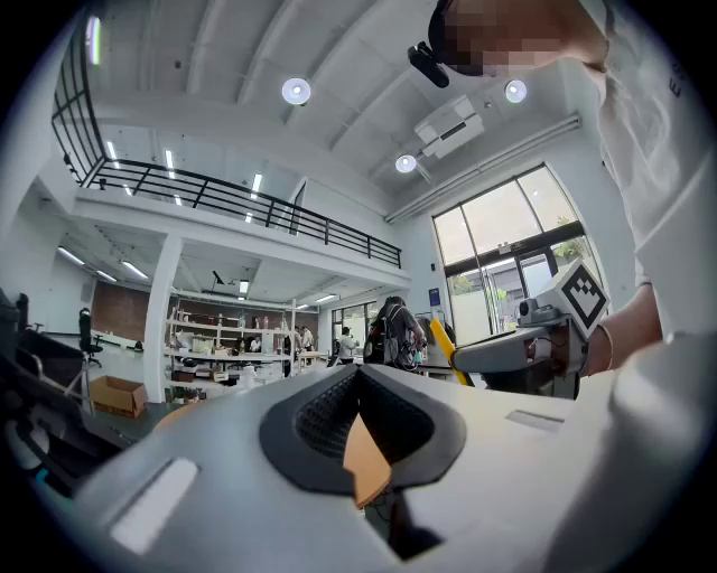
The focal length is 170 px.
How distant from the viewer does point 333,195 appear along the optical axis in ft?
14.04

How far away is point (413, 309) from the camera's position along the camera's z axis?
15.180 feet

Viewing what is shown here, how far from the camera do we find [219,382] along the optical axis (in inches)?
72.78

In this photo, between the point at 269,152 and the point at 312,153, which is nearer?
the point at 269,152

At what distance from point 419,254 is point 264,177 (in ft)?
17.50

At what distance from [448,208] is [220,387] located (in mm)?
6500

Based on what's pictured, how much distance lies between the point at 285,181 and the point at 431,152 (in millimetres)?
4297

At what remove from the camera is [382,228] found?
5.24m

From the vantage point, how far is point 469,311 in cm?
373.7

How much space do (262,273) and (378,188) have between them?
448.3 cm

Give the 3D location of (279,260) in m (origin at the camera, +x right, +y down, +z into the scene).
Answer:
(-1.364, -0.421, 2.752)

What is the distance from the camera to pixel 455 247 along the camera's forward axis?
423.4 cm

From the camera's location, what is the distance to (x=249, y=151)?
2932 millimetres

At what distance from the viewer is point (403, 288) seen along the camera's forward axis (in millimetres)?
4827

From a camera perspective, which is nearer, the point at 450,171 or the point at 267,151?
the point at 267,151

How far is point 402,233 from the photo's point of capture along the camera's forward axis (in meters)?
5.41

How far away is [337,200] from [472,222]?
12.233ft

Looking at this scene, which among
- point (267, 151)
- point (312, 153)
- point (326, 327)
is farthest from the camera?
point (326, 327)

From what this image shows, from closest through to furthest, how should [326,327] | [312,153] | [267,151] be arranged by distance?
[267,151], [312,153], [326,327]

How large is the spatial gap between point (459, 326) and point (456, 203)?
3512mm

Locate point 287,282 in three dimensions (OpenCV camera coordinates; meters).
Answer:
(-1.997, -0.053, 4.540)

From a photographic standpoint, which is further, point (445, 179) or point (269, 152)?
point (445, 179)

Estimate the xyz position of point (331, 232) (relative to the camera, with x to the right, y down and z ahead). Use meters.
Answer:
(-0.651, -1.244, 3.884)
